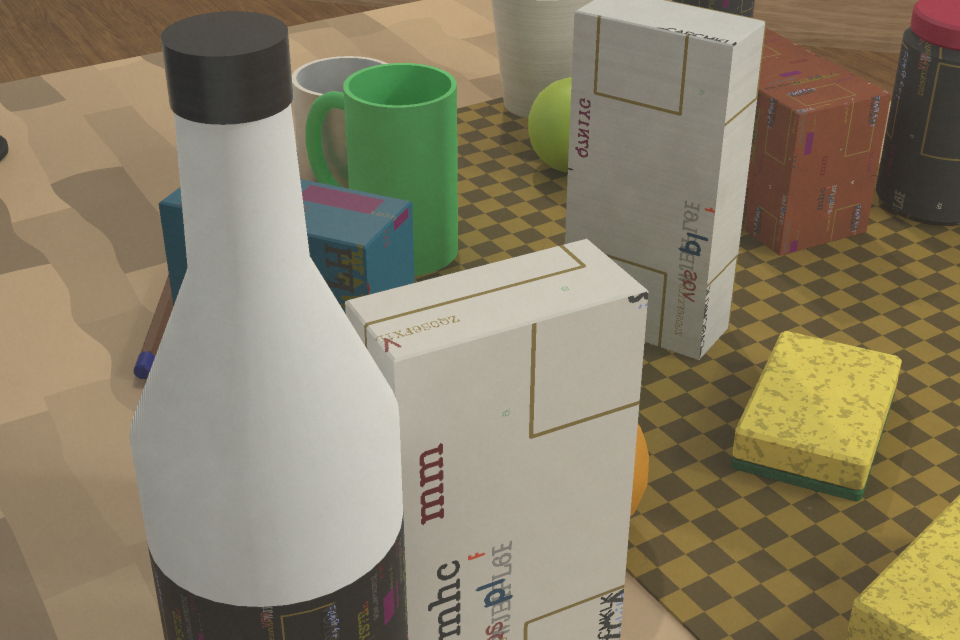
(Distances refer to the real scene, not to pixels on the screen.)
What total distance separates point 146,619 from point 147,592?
0.016 m

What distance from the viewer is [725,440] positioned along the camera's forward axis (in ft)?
2.200

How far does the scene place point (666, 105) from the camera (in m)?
0.667

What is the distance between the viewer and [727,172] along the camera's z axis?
678 mm

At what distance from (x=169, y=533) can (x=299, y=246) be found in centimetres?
8.9

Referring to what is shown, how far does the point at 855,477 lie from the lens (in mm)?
623

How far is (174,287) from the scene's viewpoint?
53.7cm

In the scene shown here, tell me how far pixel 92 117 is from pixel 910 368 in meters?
0.621

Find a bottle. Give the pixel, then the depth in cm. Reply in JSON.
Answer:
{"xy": [261, 381], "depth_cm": 34.3}

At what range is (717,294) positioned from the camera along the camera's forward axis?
722 millimetres

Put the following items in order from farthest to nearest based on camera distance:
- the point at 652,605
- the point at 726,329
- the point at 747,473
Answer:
the point at 726,329, the point at 747,473, the point at 652,605

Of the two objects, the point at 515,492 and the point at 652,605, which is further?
the point at 652,605

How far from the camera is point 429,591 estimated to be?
18.26 inches

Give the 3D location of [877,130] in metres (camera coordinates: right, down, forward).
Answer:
(0.241, -0.115, 0.810)

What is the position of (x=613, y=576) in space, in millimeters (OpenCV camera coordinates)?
(51, 97, 507)

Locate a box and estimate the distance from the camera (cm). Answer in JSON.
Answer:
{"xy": [664, 154], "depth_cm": 68.1}

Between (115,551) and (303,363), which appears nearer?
(303,363)

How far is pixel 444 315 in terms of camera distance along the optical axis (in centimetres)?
42.7

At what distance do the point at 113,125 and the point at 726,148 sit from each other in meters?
0.516
